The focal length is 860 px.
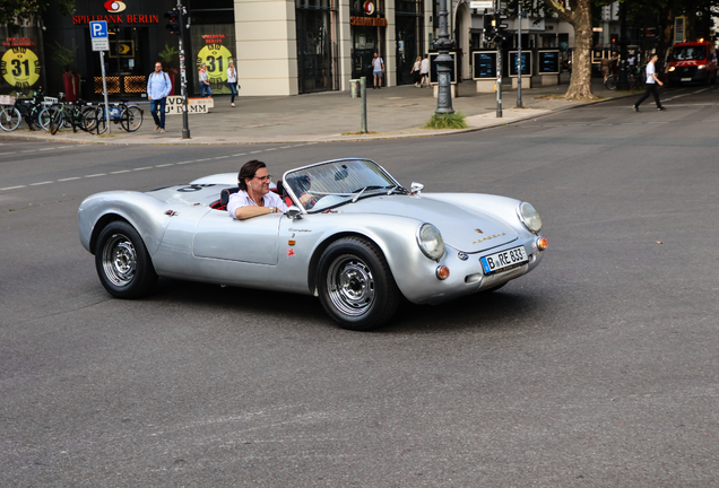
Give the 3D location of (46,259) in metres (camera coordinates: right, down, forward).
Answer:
(-3.06, 0.15, 8.45)

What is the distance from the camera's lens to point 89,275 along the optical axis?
7.74m

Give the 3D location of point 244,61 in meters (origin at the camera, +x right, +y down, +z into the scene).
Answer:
(-5.41, -8.61, 40.78)

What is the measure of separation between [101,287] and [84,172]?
9.63 metres

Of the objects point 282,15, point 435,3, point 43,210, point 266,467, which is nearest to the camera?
point 266,467

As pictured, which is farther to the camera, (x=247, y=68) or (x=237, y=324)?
(x=247, y=68)

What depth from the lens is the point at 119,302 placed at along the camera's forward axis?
679 centimetres

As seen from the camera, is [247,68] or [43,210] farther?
[247,68]

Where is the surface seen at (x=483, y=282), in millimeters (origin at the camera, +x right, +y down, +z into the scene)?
(796, 251, 5559)

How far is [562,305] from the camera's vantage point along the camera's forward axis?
244 inches

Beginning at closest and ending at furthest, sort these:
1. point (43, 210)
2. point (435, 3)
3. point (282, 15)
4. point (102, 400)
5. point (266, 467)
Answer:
point (266, 467), point (102, 400), point (43, 210), point (282, 15), point (435, 3)

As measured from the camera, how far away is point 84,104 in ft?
86.1

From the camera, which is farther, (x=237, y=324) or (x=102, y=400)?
(x=237, y=324)

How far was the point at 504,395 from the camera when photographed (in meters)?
4.36

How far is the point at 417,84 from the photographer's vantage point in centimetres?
4881

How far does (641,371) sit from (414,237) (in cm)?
156

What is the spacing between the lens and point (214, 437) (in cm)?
395

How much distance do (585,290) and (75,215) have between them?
7216 mm

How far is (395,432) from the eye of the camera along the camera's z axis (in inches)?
155

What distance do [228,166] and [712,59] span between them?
41.2m

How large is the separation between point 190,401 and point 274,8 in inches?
1466

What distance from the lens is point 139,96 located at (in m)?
39.1

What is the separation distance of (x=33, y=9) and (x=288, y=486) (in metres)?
29.4
